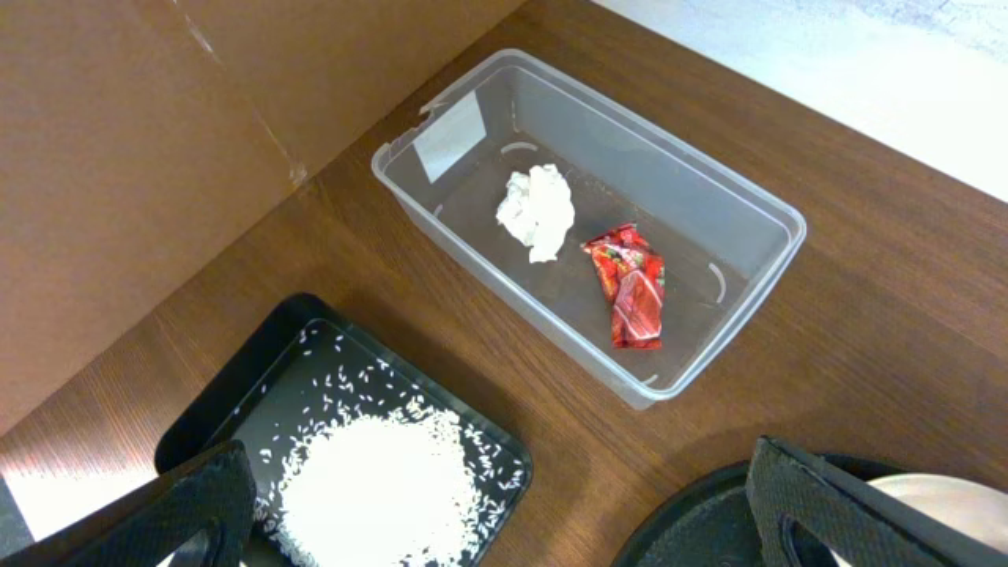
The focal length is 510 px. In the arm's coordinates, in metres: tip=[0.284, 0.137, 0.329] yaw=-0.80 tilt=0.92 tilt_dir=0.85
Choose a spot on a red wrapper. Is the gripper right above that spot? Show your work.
Red wrapper: pixel (627, 262)
Going straight down, the gripper lands at: (550, 521)
Offset right in the image ≈ 0.073 m
Offset up in the image ≈ 0.203 m
Image right, in the arm's axes = (cos(yaw), sin(yaw)) = (cos(-0.80), sin(-0.80)) = (0.697, -0.717)
Image up, in the arm's axes = (-sin(yaw), cos(yaw)) = (0.717, 0.697)
Move = offset right * image right + offset up * image up = 0.073 * (0.697, -0.717) + 0.203 * (0.717, 0.697) = (0.196, 0.089) m
New position = tip + move = (0.284, 0.137) + (0.196, 0.089) = (0.480, 0.226) m
Distance to move = sqrt(0.196^2 + 0.089^2) = 0.215 m
Lined up (within 0.02 m)? 0.215 >= 0.02, so no
